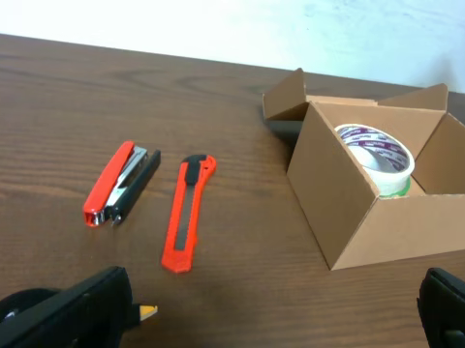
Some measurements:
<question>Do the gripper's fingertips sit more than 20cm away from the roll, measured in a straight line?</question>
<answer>yep</answer>
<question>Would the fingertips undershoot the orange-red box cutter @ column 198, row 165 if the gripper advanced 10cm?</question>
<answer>yep</answer>
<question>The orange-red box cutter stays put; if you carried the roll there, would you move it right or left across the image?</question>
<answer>left</answer>
